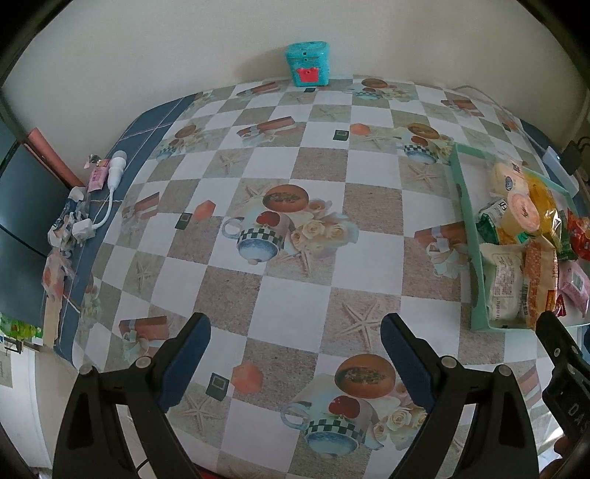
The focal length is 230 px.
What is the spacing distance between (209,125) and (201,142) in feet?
0.175

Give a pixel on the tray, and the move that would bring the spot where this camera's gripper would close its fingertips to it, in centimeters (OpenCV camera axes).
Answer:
(468, 221), offset (18.3, -6.9, 5.3)

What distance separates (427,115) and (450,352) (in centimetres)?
35.6

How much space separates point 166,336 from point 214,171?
8.81 inches

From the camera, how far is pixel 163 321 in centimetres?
21.3

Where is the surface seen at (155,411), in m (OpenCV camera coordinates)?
(-0.040, 0.046, 0.044)

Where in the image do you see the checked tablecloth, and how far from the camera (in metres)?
(280,291), 0.208 metres

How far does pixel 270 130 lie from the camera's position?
31.0cm

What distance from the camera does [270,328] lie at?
19.5 centimetres

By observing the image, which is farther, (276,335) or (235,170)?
(235,170)

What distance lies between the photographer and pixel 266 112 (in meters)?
0.337

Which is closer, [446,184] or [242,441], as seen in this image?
[242,441]

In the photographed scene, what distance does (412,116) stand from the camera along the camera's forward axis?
283mm

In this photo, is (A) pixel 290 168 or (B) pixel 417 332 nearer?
(B) pixel 417 332

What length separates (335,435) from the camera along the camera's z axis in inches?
5.66

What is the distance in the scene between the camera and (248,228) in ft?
0.791

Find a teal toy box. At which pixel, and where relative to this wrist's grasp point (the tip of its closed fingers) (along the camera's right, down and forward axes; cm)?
(308, 63), offset (2.6, -38.2, 17.4)

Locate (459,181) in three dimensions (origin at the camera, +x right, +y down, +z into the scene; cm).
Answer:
(19.4, -8.5, 20.3)

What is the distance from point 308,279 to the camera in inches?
8.18

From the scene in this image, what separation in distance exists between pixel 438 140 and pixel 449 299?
236 millimetres
